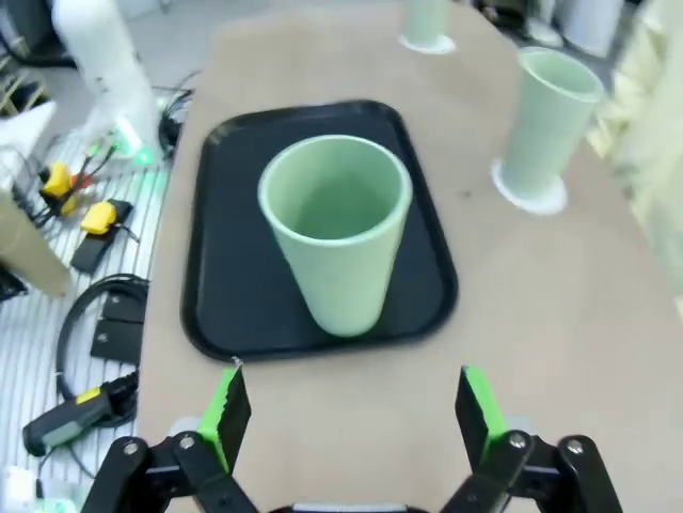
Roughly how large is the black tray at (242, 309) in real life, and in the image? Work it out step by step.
Physical size ≈ 25.8 cm
Edges: (191, 244), (435, 214)
Size in the image = √((435 - 191)² + (244 - 214)²) = 246 px
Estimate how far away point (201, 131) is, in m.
0.501
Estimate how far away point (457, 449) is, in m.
0.282
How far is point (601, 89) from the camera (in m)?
0.277
